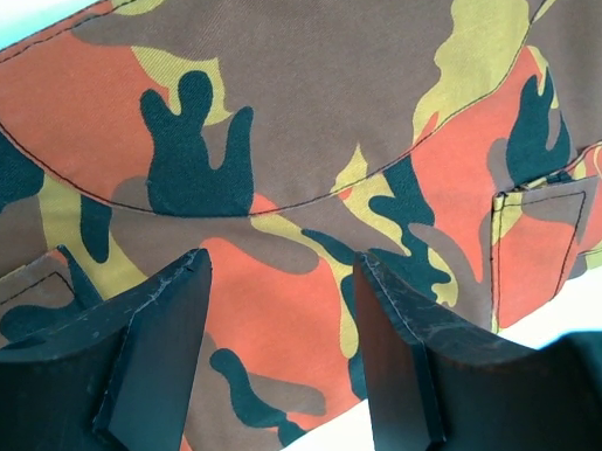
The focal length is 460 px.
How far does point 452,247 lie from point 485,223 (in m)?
0.02

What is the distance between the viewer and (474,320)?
10.39 inches

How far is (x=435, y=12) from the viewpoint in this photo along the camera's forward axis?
0.17m

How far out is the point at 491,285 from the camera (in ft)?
0.85

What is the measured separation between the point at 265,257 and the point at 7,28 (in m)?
0.13

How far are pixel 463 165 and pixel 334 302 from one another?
92 mm

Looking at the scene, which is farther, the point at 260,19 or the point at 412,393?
the point at 260,19

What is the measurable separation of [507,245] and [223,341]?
161 millimetres

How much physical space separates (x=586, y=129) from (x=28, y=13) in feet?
0.93

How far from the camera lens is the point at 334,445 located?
0.30m

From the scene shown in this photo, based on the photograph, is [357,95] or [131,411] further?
[357,95]

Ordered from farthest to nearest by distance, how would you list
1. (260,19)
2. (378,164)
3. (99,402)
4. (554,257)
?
(554,257)
(378,164)
(260,19)
(99,402)

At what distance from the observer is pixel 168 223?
0.604 feet

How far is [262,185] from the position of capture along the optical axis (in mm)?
190

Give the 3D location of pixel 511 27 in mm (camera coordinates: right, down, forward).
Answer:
(93, -87, 199)

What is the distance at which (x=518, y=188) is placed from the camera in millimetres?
240

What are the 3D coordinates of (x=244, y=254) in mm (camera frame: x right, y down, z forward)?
(-24, 12, 201)

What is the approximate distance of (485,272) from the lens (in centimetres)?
25.3

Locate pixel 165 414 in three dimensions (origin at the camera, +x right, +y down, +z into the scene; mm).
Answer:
(-30, 42, 102)

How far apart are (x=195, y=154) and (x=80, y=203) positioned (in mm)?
45

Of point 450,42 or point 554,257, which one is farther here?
point 554,257

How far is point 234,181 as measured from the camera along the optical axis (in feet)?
0.60

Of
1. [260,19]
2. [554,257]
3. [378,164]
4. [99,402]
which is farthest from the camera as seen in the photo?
[554,257]
